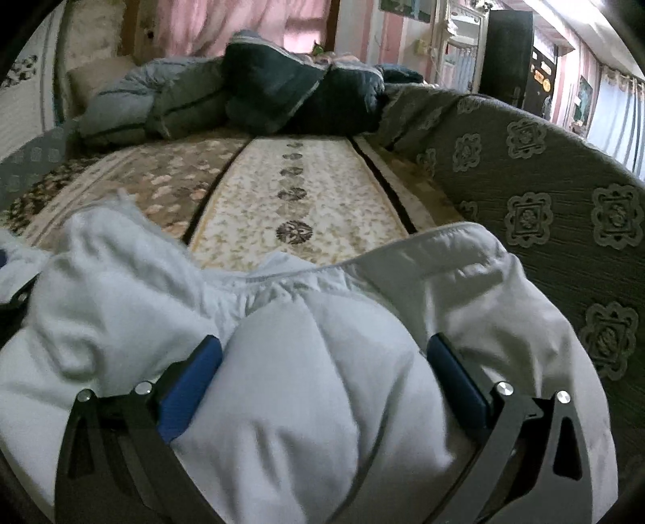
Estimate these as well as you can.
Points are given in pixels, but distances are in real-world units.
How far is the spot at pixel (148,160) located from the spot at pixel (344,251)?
60.6 centimeters
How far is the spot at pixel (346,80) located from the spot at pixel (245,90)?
31.7 centimeters
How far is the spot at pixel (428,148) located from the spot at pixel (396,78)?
73.3 centimeters
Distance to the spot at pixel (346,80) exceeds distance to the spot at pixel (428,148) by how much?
17.3 centimeters
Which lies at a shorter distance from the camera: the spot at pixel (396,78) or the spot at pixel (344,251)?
the spot at pixel (344,251)
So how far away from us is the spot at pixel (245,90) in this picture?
60.7 centimeters
